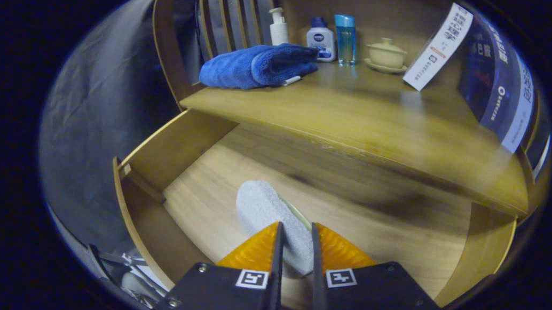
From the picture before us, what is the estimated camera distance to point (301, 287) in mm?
130

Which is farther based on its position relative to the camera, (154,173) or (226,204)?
(154,173)

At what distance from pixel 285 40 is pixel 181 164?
37.5cm

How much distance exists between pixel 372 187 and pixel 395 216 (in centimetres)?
5.6

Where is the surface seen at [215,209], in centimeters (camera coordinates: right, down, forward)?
(-9.1, 9.0, 23.5)

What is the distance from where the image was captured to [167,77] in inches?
9.10

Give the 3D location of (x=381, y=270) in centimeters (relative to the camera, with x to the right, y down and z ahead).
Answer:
(4.7, 6.3, 5.3)

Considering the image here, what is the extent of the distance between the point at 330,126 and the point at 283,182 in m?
0.132

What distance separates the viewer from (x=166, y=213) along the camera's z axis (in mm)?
239

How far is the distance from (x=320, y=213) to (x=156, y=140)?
0.954 ft

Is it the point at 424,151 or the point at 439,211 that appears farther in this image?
the point at 439,211

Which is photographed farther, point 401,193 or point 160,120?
point 160,120

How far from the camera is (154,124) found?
0.578 meters

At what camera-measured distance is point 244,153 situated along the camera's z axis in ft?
1.021

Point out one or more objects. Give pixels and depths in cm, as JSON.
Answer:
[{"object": "towel", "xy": [258, 65], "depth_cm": 18.7}, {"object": "open drawer", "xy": [166, 147], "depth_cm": 27.3}, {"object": "grey sponge", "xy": [268, 217], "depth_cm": 14.7}, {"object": "countertop", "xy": [360, 116], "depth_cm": 14.3}]

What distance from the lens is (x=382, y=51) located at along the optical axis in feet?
0.683

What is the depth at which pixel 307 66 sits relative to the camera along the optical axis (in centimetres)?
24.4

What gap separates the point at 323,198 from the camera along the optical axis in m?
0.209
